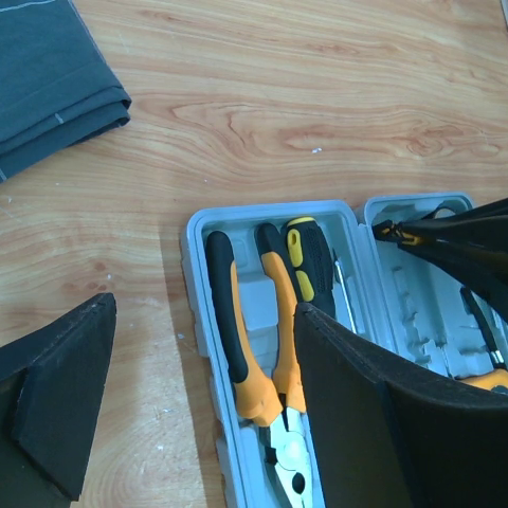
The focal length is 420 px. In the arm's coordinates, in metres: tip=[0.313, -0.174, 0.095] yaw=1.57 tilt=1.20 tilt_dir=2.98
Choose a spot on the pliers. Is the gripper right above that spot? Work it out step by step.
Pliers: pixel (273, 402)
Spot straight below the gripper: (144, 331)
Gap right in the picture ≈ 0.066 m
Gap up in the picture ≈ -0.035 m
Picture right, in the arm's axes = (cos(yaw), sin(yaw)) = (cos(1.57), sin(1.57)) = (0.001, 1.000)
Picture up, in the arm's axes = (-sin(yaw), cos(yaw)) = (-1.000, 0.001)
Move = gap right × picture right + gap up × picture up = 0.066 × (0.001, 1.000) + (-0.035) × (-1.000, 0.001) = (0.035, 0.066) m
Goal = tip + move = (0.313, -0.174) + (0.035, 0.066) = (0.348, -0.108) m
Length of the move = √(0.035² + 0.066²) = 0.075 m
Lined up (within 0.02 m)? 0.075 ≥ 0.02, so no
